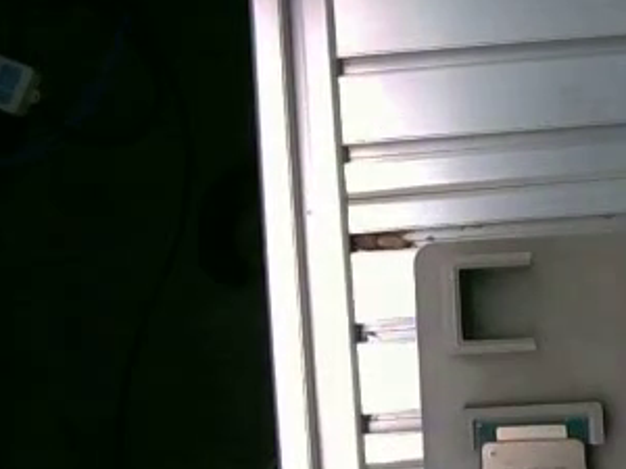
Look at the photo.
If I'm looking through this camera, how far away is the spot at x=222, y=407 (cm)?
120.3 centimetres.

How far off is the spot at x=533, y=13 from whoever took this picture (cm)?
36.1 centimetres.

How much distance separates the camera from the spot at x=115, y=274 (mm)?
1245 millimetres.

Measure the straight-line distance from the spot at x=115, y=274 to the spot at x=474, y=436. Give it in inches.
38.5 inches.

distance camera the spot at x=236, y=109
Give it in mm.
1227 millimetres.

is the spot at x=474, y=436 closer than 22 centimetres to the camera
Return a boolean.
False

